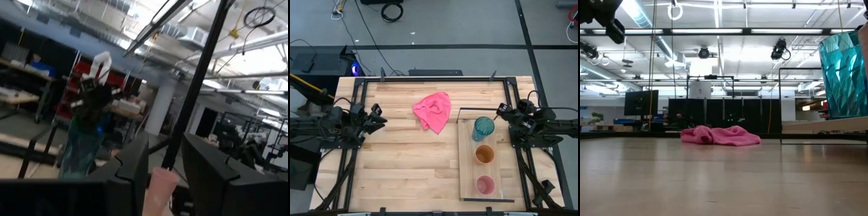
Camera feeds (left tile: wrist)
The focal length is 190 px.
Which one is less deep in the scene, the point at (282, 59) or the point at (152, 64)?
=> the point at (282, 59)
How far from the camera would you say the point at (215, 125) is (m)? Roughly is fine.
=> 4.9 m
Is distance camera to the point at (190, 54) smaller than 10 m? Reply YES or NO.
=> YES
